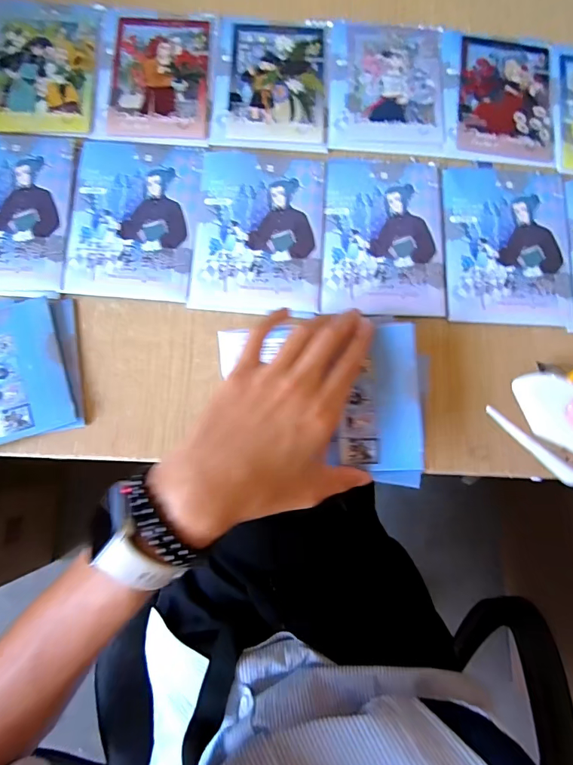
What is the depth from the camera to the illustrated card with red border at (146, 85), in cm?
39.0
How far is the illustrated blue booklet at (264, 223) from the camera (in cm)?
36.1
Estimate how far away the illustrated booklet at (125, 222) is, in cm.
36.2
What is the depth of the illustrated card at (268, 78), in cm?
39.8
